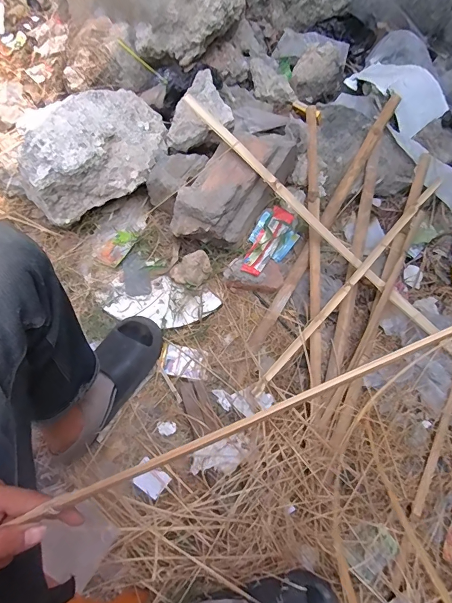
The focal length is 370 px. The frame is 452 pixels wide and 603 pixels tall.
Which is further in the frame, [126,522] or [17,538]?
[126,522]

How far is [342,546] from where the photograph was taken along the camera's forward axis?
26.51 inches

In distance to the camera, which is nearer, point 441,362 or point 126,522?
point 126,522

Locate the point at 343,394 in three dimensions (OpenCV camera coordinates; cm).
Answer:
(24.5, 19.4, 77.2)

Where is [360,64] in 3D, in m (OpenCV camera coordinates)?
(0.432, -0.762, 1.193)

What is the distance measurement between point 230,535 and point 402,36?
138.5 centimetres

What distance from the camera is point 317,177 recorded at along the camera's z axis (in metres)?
0.938

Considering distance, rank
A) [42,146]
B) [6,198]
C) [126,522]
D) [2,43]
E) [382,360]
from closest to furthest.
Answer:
[382,360]
[126,522]
[42,146]
[6,198]
[2,43]

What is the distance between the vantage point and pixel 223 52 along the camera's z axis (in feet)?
3.433

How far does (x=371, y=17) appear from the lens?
112.2cm

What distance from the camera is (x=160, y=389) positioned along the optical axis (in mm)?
798

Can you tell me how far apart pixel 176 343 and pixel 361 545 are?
20.76 inches

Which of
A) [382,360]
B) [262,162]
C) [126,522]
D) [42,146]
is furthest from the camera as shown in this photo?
[262,162]

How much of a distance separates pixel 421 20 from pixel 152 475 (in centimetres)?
150.1

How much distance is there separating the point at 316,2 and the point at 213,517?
1406mm

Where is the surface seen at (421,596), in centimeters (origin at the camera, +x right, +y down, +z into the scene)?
(33.3, 50.0, 62.9)

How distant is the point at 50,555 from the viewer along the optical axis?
0.624 metres

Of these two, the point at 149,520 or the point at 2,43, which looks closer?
the point at 149,520

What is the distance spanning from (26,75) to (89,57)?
0.245m

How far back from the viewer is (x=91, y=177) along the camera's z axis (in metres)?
0.795

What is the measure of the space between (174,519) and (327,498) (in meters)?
0.283

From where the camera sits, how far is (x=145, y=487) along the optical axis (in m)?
0.697

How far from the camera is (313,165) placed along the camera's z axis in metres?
0.942
